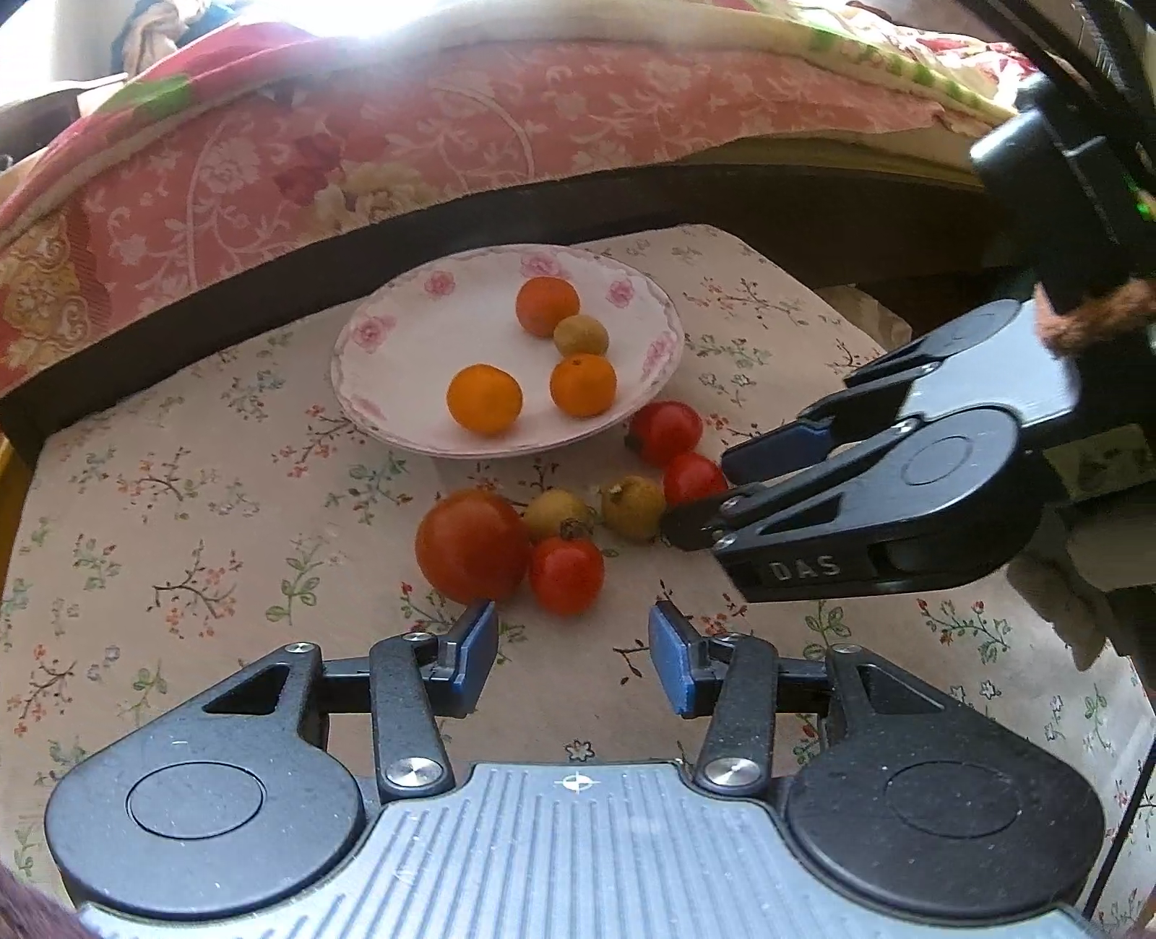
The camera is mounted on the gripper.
- farther from camera (the beige flower-print cloth near (218, 519) vs the large red tomato near (471, 546)): the beige flower-print cloth
- the large red tomato near (471, 546) grip opening: 42 millimeters
- estimated depth of the small tan fruit near (579, 334): 271 millimeters
- the plate near (443, 318) depth from viewpoint: 311 millimeters
